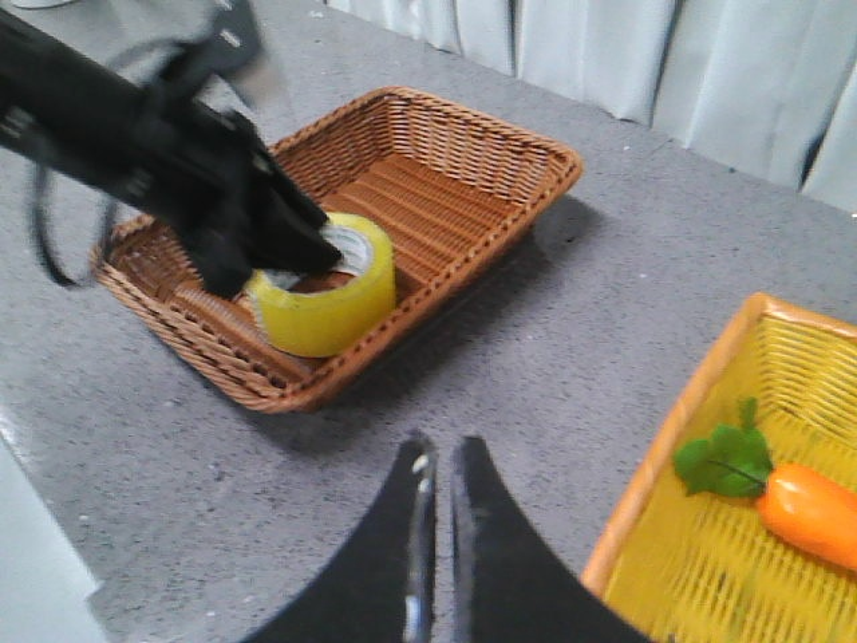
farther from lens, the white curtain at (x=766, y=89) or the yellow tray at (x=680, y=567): white curtain
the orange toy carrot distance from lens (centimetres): 34.7
